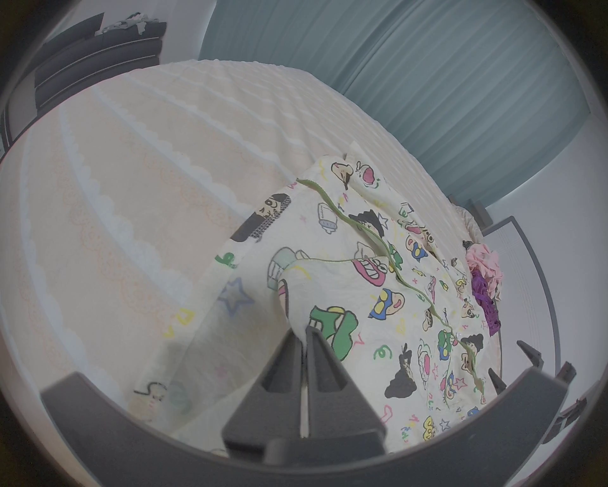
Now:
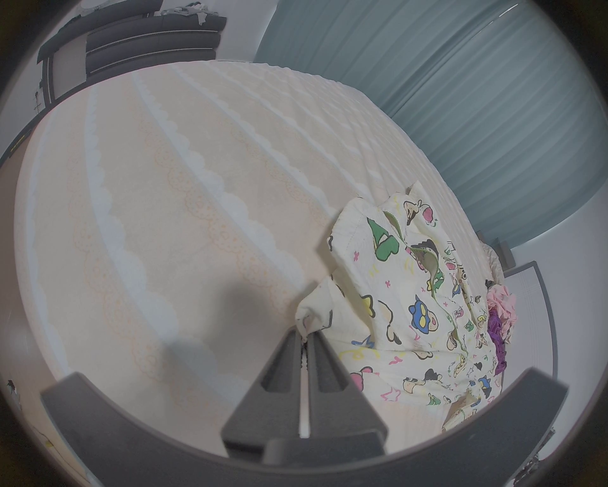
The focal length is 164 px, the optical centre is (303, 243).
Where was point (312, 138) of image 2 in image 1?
[212, 119]
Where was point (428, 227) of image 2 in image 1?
[369, 189]
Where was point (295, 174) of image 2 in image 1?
[176, 159]
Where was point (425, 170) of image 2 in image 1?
[378, 138]
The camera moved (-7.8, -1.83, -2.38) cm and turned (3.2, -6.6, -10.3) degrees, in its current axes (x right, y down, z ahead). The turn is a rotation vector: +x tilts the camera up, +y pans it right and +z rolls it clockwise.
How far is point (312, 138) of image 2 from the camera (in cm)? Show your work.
In image 1: (212, 119)
Lens distortion: too large to triangulate
Depth by eye ≈ 20.5 cm
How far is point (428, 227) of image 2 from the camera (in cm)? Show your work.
In image 1: (369, 189)
Lens distortion: too large to triangulate
Depth by eye ≈ 22.6 cm
